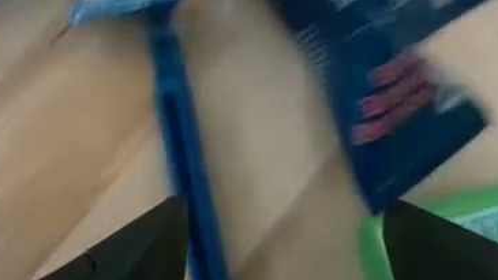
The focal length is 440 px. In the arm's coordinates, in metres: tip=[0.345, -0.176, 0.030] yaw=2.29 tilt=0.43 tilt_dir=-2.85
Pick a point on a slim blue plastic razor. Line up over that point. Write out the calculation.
Slim blue plastic razor: pixel (184, 156)
Going straight down, the gripper lands at: (271, 209)
Gap right in the picture ≈ -0.024 m
Gap up in the picture ≈ 0.015 m
Picture right, in the arm's axes = (cos(yaw), sin(yaw)) = (cos(2.29), sin(2.29)) = (-0.659, 0.752)
Picture up, in the arm's axes = (-sin(yaw), cos(yaw)) = (-0.752, -0.659)
Move = gap right × picture right + gap up × picture up = -0.024 × (-0.659, 0.752) + 0.015 × (-0.752, -0.659) = (0.005, -0.028) m
New position = tip + move = (0.345, -0.176) + (0.005, -0.028) = (0.350, -0.204) m
Length of the move = √(0.005² + (-0.028)²) = 0.028 m
Lined up to begin with (within 0.02 m)? 0.028 ≥ 0.02, so no
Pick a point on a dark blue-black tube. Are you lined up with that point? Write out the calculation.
Dark blue-black tube: pixel (379, 12)
Going straight down, the gripper lands at: (271, 209)
Gap right in the picture ≈ 0.022 m
Gap up in the picture ≈ 0.049 m
Picture right, in the arm's axes = (cos(yaw), sin(yaw)) = (cos(2.29), sin(2.29)) = (-0.659, 0.752)
Picture up, in the arm's axes = (-sin(yaw), cos(yaw)) = (-0.752, -0.659)
Move = gap right × picture right + gap up × picture up = 0.022 × (-0.659, 0.752) + 0.049 × (-0.752, -0.659) = (-0.051, -0.016) m
New position = tip + move = (0.345, -0.176) + (-0.051, -0.016) = (0.294, -0.192) m
Length of the move = √((-0.051)² + (-0.016)²) = 0.053 m
Lined up (within 0.02 m)? 0.053 ≥ 0.02, so no
